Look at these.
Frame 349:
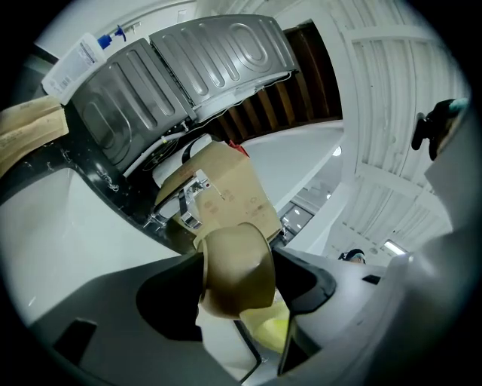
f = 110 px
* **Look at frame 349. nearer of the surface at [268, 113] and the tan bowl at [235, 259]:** the tan bowl at [235, 259]
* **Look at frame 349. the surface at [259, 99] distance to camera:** 134 cm
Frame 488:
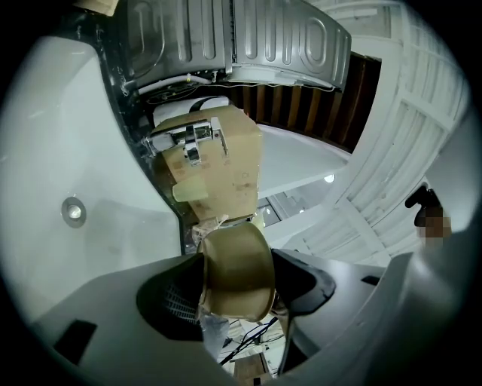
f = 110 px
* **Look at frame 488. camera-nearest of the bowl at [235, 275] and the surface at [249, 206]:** the bowl at [235, 275]
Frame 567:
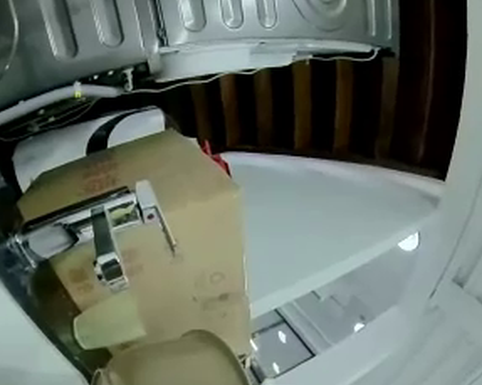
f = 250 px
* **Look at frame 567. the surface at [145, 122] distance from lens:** 123 cm
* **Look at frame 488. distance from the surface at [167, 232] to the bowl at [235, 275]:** 26 cm
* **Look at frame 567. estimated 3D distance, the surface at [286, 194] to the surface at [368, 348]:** 120 cm
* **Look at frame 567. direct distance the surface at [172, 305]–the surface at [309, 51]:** 85 cm
